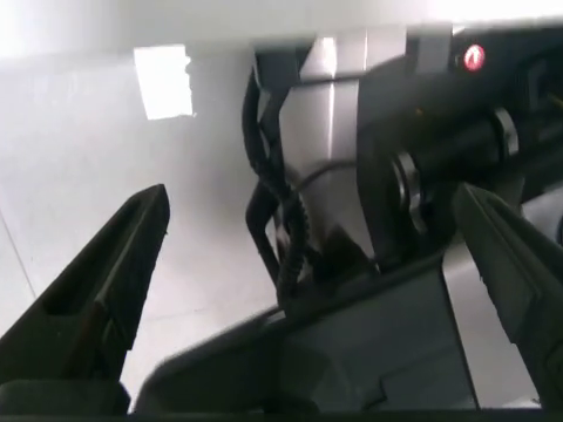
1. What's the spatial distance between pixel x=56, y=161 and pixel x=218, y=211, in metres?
About 0.26 m, straight-line.
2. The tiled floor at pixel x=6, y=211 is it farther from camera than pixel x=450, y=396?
yep
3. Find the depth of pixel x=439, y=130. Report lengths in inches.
It's 18 in away.
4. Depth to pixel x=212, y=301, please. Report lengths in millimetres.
I'd say 744 mm.
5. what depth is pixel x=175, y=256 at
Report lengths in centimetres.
Roughly 68 cm.
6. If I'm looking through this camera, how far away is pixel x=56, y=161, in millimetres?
594 mm or so.
